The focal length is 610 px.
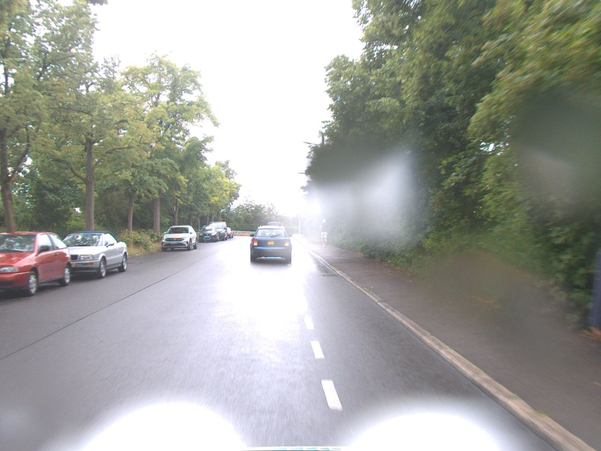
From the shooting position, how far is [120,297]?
12.9 metres

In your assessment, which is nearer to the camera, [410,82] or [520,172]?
[520,172]

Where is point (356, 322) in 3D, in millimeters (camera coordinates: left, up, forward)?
(-895, -1489, 9778)

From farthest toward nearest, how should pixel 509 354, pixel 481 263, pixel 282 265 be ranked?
1. pixel 282 265
2. pixel 481 263
3. pixel 509 354

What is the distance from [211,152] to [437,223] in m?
25.6

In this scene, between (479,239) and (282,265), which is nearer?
(479,239)

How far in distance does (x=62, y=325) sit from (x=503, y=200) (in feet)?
23.0

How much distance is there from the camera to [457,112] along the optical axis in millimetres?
15375

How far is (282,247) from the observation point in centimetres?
2415

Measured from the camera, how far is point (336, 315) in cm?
1045

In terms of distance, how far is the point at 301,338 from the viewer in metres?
8.42

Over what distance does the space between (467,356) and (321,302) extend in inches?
220

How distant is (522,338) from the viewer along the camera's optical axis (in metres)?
7.90

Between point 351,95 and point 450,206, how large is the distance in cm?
468

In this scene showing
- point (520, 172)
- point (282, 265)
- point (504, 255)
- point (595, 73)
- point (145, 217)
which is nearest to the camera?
point (595, 73)

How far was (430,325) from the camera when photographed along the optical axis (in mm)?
9020

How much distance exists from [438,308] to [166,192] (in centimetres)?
3239

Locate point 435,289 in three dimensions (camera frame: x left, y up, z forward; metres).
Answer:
(-3.06, -1.38, 13.81)

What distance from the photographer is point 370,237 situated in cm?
2420

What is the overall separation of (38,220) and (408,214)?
23.0 m

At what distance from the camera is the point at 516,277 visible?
966 centimetres

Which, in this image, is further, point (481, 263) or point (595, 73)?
point (481, 263)

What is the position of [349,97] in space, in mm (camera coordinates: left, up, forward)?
(-1374, 3415, 16988)
